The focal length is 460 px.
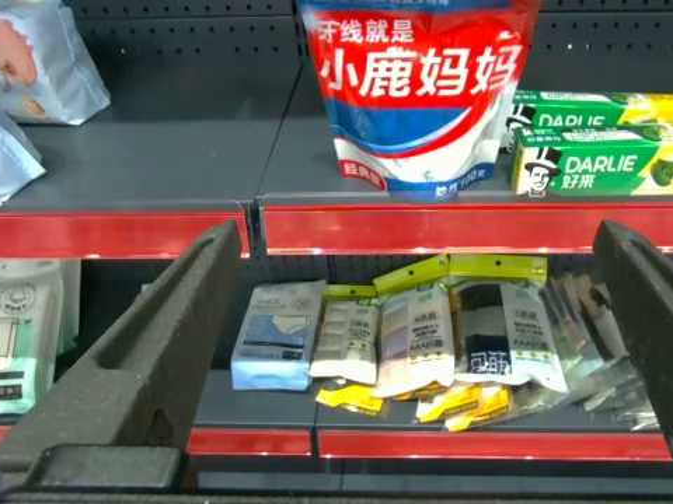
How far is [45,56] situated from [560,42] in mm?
548

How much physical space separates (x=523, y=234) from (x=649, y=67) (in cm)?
35.0

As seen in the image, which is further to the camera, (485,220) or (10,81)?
(10,81)

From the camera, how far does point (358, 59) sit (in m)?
0.291

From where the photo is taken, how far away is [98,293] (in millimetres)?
880

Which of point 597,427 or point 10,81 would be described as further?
point 597,427

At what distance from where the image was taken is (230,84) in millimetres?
546

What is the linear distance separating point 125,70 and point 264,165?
300 mm

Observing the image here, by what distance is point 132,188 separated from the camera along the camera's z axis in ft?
1.313

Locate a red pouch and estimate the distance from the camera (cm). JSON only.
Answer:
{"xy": [415, 84], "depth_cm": 29.5}

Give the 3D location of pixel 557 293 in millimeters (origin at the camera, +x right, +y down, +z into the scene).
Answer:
(387, 73, 777)

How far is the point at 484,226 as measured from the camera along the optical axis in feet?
1.143

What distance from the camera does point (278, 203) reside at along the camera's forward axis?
35.9cm

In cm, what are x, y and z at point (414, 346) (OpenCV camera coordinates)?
(11.6, 14.2, 68.3)

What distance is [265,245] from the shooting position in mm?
371

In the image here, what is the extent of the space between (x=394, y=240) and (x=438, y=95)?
0.371 feet

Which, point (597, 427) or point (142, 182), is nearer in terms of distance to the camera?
point (142, 182)

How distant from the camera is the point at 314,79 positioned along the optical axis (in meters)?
0.547
